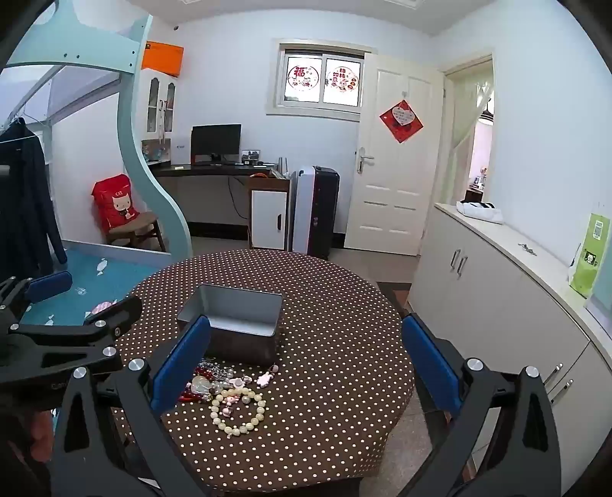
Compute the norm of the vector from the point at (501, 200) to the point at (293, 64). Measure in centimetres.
Around 219.2 centimetres

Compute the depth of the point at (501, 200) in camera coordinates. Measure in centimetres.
Around 109.2 centimetres

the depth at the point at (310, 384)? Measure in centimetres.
Around 28.4 centimetres

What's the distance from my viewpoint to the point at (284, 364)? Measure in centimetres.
Around 31.3 centimetres

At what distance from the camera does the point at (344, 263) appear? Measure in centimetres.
Around 211.9 centimetres

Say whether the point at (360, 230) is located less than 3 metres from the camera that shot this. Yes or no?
Yes

